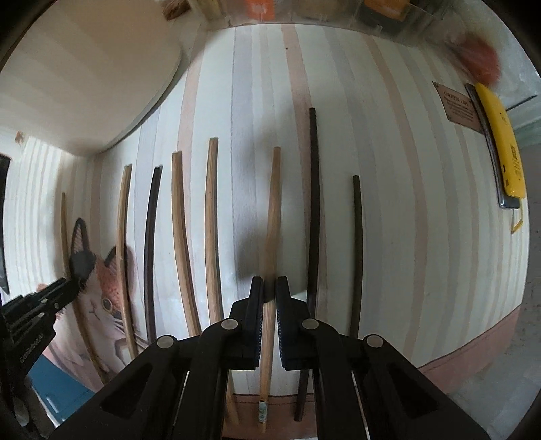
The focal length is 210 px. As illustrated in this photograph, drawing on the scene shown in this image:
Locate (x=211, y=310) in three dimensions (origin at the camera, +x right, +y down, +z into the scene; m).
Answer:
(-0.039, 0.054, 0.127)

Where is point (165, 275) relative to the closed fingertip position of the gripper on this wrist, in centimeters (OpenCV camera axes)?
(-7.5, -0.4, 0.0)

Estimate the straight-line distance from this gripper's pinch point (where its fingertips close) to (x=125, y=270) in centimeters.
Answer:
11.5

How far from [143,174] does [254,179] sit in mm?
86

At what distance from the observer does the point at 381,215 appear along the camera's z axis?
12.1 cm

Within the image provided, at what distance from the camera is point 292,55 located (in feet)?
0.401

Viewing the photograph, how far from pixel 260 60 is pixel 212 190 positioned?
11.2 cm

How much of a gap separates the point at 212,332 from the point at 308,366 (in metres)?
0.037

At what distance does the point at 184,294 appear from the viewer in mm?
128

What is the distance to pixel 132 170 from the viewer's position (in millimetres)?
130

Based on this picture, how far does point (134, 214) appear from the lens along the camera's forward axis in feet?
0.429

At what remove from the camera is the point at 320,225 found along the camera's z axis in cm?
12.3

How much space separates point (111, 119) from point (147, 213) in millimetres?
92

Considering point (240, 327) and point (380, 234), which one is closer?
point (240, 327)

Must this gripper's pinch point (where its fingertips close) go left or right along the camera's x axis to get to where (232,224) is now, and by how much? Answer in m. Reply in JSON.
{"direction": "left", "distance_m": 0.025}

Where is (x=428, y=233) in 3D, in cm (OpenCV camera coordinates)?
(11.3, 0.4, 11.8)

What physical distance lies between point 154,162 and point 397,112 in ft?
0.613

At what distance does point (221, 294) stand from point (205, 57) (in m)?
0.190

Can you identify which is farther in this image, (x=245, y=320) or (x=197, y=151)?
(x=197, y=151)

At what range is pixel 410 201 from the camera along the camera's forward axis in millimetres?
119

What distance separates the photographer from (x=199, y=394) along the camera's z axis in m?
0.039

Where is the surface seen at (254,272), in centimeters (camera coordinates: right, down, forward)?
(-1.0, 2.7, 12.6)

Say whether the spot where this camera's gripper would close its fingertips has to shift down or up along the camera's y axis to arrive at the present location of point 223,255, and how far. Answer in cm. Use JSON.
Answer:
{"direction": "up", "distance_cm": 2.0}

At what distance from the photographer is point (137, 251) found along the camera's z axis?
13.1 cm
